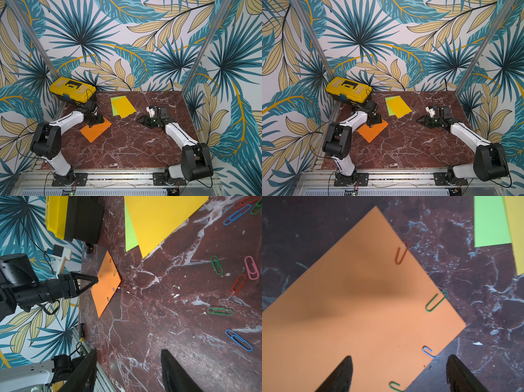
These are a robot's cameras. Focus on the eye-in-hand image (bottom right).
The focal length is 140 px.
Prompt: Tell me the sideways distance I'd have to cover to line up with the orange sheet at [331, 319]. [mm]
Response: 62 mm to the left.

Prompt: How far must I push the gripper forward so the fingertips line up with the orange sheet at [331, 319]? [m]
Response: Something like 0.034 m.

